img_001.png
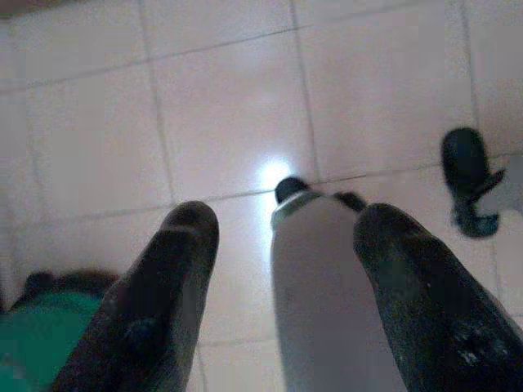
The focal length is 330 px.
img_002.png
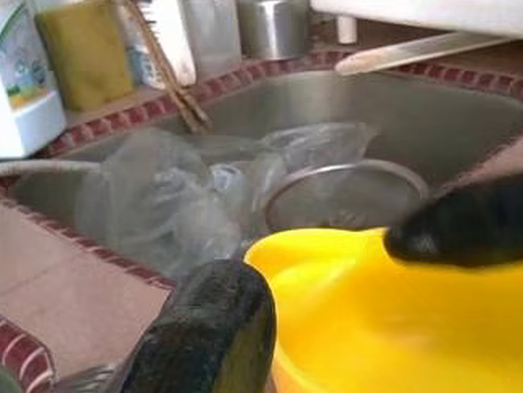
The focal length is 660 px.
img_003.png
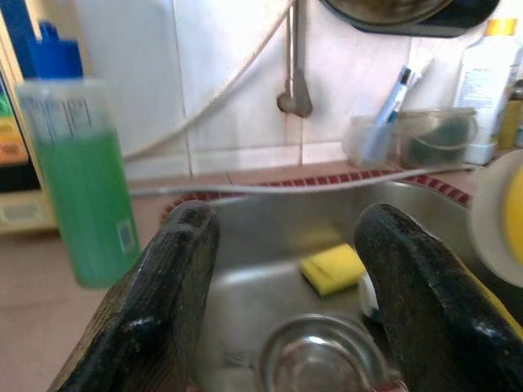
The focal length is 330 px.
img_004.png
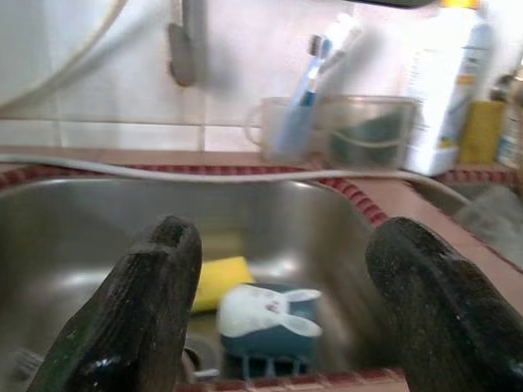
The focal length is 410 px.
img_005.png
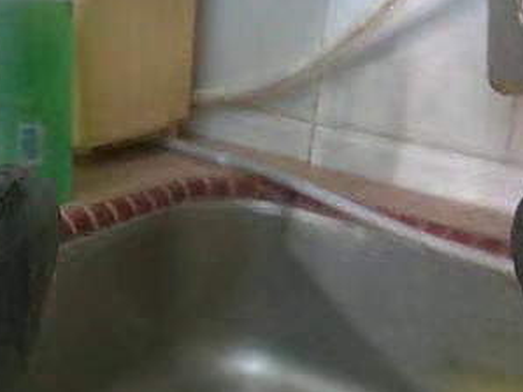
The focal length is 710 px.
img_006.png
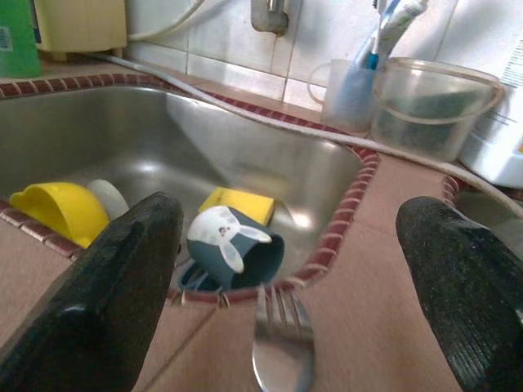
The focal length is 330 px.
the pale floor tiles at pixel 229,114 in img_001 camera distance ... 62.8 cm
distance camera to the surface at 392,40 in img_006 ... 36.4 cm
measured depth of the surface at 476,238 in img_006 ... 7.1 cm
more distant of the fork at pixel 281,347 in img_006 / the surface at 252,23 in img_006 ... The surface at 252,23 in img_006
